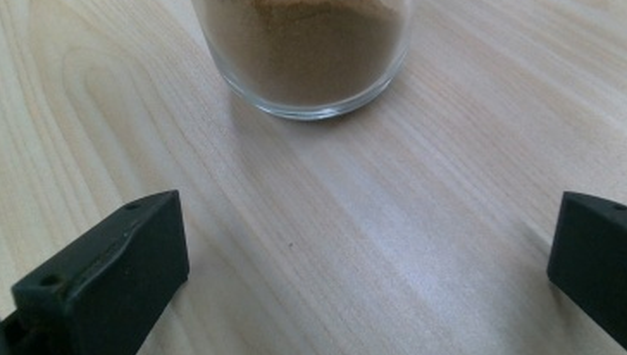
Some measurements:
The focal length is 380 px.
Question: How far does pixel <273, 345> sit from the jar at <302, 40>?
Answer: 9.7 centimeters

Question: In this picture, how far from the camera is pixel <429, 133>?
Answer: 15.6 centimeters

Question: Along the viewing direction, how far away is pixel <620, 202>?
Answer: 13.9 centimeters

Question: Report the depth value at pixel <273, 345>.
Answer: 11.8 centimeters

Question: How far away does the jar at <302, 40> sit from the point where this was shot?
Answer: 12.0 centimeters

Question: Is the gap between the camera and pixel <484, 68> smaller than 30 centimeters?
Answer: Yes

